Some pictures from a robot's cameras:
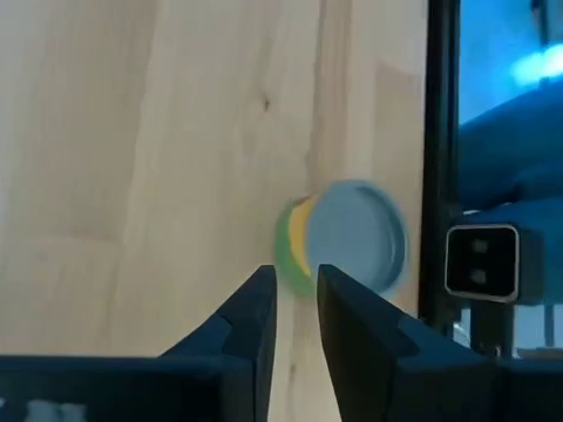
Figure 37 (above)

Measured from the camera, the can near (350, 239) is 19.3 cm away.
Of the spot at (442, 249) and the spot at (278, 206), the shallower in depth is the spot at (278, 206).
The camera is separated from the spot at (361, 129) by 24.2 cm.
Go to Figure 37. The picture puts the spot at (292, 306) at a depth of 20.5 cm.
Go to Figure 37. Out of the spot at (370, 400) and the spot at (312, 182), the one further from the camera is the spot at (312, 182).
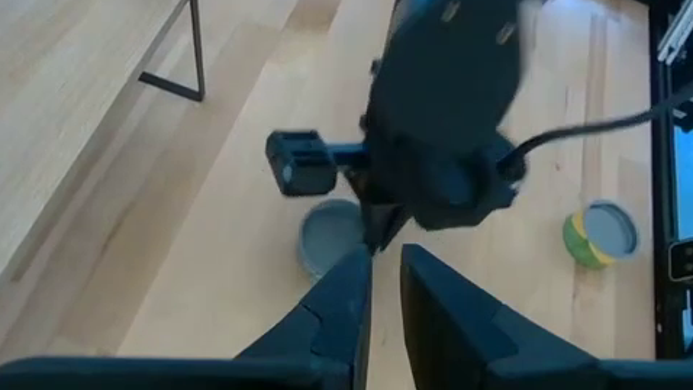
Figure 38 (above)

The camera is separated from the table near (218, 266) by 40.6 cm.
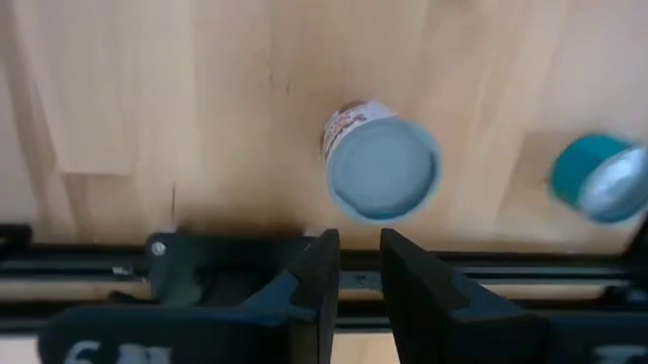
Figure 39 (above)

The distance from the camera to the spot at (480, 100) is 23.2 cm.
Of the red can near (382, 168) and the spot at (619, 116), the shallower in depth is the red can near (382, 168).
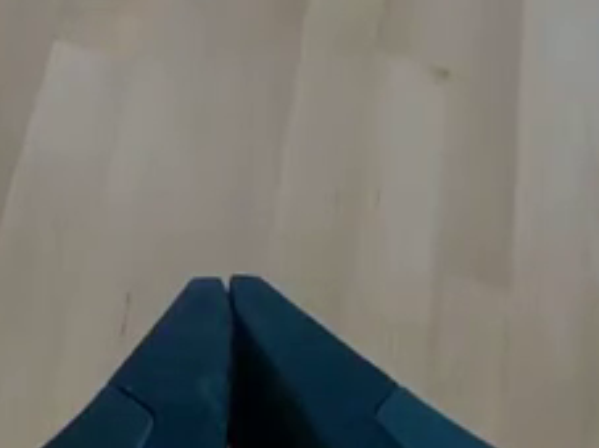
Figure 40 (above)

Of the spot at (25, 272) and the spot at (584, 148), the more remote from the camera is the spot at (584, 148).
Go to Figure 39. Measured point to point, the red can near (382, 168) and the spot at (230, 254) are 12.8 cm apart.
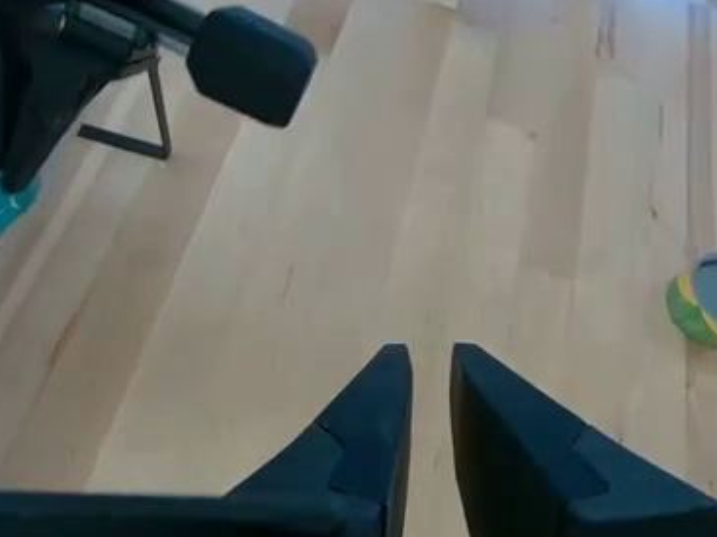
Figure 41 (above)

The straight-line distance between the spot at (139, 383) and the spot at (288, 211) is 15.9 cm.
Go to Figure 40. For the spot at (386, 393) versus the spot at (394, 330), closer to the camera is the spot at (386, 393).
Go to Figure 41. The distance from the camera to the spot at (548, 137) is 54.3 cm.
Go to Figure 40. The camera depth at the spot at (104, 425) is 6.6 cm.
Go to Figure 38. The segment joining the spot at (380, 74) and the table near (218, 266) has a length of 26.5 cm.
